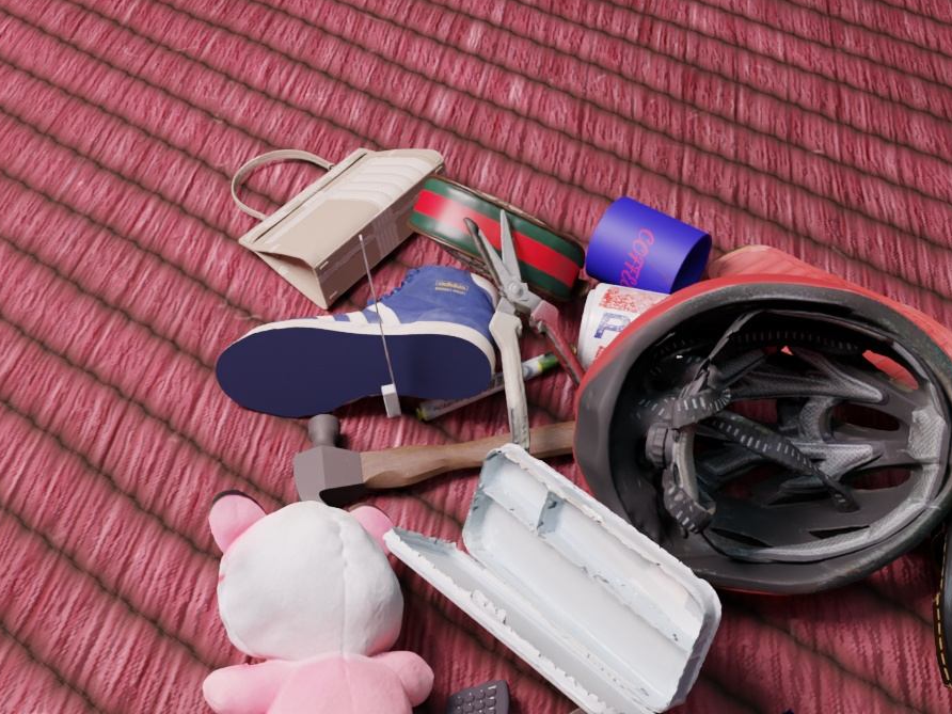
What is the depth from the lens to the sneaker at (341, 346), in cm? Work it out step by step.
Edges: (217, 359), (489, 326)
Real span across the view ≈ 22.7 cm
Span in pixels = √((489 − 217)² + (359 − 326)²) = 274 px
Focal length ≈ 980 px
Distance = focal length × real span / span in pixels = 980 × 22.7 / 274 = 81.2 cm
